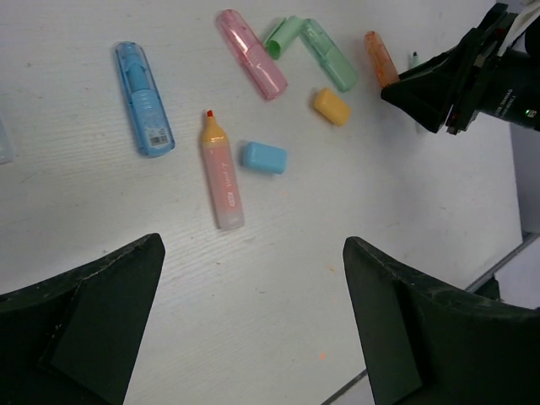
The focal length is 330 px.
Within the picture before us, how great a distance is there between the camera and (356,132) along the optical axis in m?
0.38

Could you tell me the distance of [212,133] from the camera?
27.8cm

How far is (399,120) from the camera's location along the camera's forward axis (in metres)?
0.42

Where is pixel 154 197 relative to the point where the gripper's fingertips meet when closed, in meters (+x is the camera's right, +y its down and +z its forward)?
(-0.082, -0.024, 0.117)

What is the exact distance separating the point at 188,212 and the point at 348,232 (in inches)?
7.46

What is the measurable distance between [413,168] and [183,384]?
1.213 ft

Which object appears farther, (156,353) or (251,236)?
(251,236)

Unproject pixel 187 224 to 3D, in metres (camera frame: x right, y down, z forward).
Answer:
(-0.064, 0.016, 0.281)

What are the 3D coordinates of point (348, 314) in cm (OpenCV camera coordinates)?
(9.9, 12.7, 38.5)

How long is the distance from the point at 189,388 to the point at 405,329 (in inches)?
10.26

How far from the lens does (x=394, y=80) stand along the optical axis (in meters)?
0.38

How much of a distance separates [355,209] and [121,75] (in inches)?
10.78

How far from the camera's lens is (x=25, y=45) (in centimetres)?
21.9

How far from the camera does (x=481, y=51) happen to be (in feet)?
0.89

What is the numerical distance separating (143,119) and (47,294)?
0.19m

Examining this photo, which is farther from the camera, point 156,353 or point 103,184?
point 156,353

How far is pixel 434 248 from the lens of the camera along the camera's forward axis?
1.542 ft

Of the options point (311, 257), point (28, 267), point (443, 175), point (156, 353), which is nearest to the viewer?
point (28, 267)

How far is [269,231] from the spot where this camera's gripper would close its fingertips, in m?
0.17

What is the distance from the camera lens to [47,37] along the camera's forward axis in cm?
22.5

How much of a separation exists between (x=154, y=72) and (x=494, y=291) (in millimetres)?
612

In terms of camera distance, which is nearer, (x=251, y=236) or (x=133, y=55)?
(x=133, y=55)

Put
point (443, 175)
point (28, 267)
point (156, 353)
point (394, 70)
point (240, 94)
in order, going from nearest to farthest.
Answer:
point (28, 267) → point (156, 353) → point (240, 94) → point (394, 70) → point (443, 175)

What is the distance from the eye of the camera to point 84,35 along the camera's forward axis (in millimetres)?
236

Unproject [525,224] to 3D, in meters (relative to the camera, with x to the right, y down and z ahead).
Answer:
(0.521, 0.038, 0.653)

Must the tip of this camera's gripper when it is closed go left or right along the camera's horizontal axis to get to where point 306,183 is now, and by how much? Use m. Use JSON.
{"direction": "right", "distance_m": 0.050}

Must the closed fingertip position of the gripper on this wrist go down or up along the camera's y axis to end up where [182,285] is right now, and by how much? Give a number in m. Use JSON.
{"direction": "down", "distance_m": 0.051}
